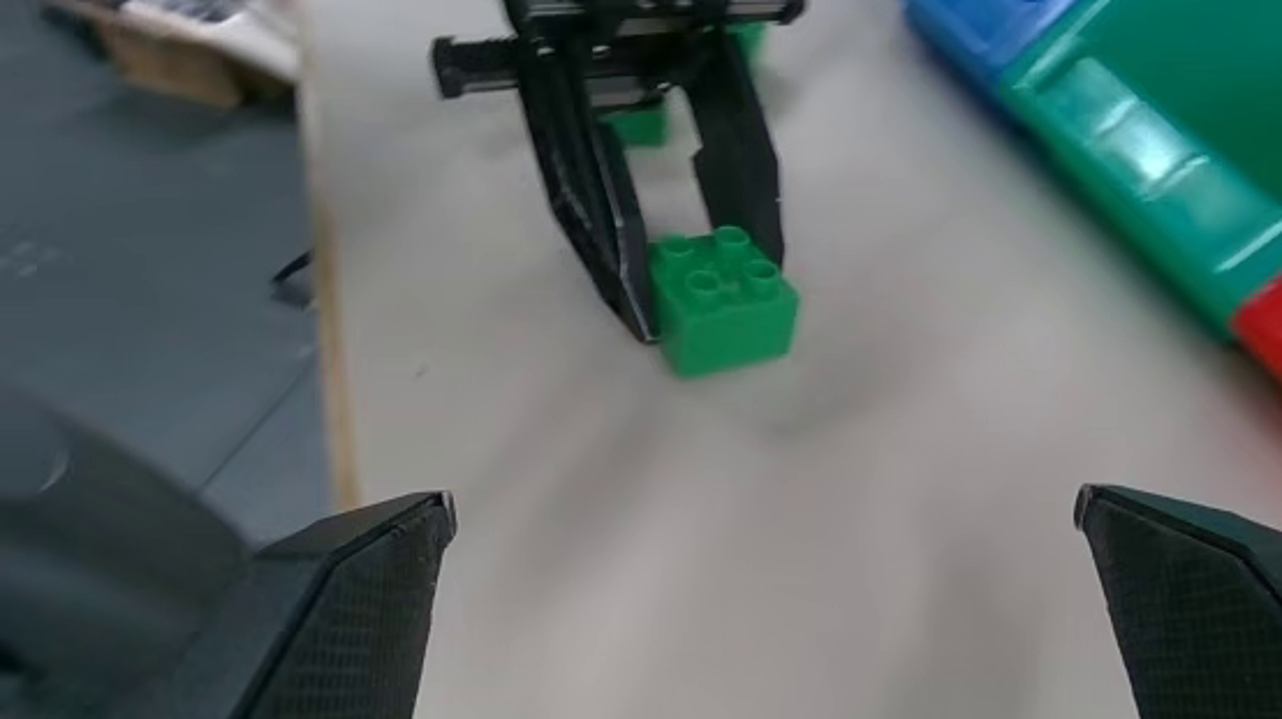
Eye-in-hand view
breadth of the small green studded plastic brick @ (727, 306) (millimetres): 32
